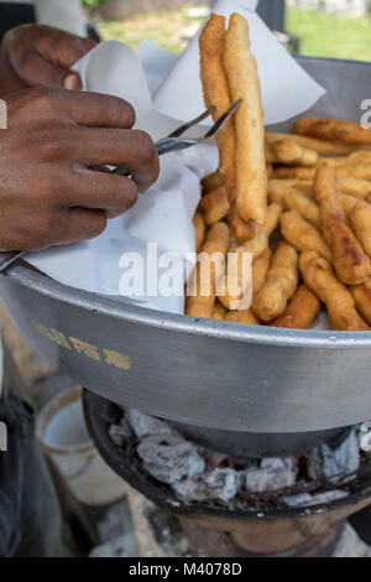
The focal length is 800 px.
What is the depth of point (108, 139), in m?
0.592
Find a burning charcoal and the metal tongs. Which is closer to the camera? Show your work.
Burning charcoal: at (170, 458), depth ~ 83.7 cm
Metal tongs: at (188, 141), depth ~ 69.4 cm
Compare the depths: 69.4 < 83.7
Answer: metal tongs
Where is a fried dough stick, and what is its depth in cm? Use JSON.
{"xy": [247, 121], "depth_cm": 68.4}
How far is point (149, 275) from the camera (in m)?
0.672
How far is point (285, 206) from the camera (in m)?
0.770
